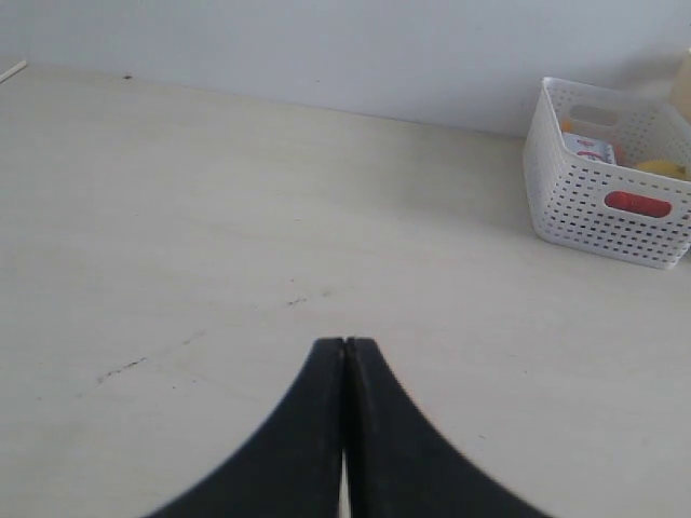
distance from camera to the spot at (152, 431) = 11.3 inches.
the spot at (584, 199) range from camera = 18.2 inches.
the spot at (354, 69) camera range = 25.3 inches.
the spot at (221, 282) vs the spot at (41, 95) closest = The spot at (221, 282).
depth to the spot at (186, 422) = 11.5 inches.
